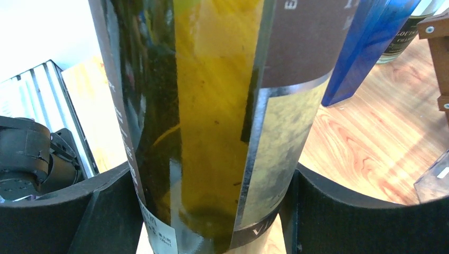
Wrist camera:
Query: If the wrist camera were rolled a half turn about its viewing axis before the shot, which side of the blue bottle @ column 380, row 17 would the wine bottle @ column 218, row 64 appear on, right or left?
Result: right
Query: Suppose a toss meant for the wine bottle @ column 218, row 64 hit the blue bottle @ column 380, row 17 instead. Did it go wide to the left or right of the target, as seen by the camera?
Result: right
